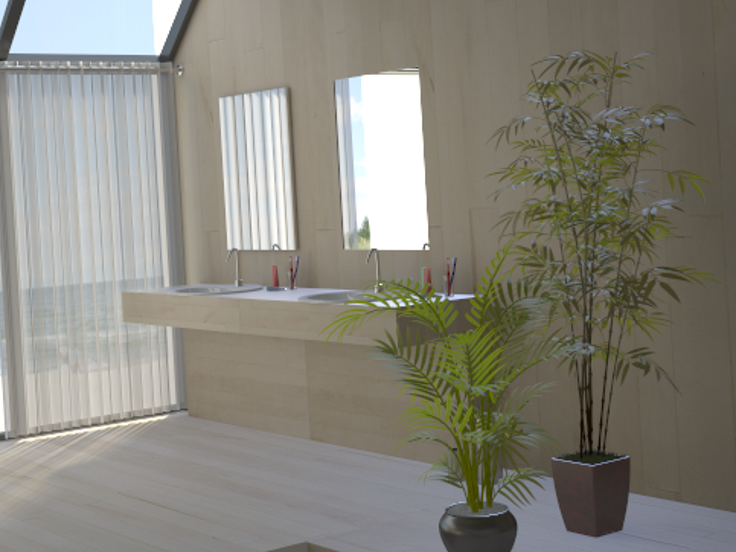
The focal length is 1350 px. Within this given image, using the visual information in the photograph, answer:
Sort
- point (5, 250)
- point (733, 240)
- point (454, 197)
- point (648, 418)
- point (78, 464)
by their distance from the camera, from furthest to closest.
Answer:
point (5, 250)
point (78, 464)
point (454, 197)
point (648, 418)
point (733, 240)

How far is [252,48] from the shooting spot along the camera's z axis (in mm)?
7389

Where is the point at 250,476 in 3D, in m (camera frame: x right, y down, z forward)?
(-0.54, 0.92, 6.22)

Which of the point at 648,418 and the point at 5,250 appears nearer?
the point at 648,418

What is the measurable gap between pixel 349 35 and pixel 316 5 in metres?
0.32

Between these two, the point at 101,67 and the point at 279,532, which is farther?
the point at 101,67

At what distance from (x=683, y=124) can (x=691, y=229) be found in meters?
0.40

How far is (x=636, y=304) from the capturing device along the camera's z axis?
4.86 m

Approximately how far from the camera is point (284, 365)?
7170mm

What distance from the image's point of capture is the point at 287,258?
287 inches

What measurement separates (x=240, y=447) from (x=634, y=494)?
7.21 ft

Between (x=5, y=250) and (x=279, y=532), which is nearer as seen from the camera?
(x=279, y=532)

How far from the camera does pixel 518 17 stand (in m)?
5.83

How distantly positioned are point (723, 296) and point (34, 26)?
13888mm

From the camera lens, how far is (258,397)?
291 inches

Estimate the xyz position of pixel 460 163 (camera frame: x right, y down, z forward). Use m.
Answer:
(0.42, -0.51, 6.19)

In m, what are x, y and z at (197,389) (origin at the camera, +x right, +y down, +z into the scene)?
(-1.00, 0.66, 7.87)

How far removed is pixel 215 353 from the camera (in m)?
7.68

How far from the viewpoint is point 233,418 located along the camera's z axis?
759 cm

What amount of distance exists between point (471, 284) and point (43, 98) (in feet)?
9.08

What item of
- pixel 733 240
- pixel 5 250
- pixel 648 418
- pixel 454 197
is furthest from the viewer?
pixel 5 250

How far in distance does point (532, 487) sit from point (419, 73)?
1.97 metres

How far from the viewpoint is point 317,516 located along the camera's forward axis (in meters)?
5.42
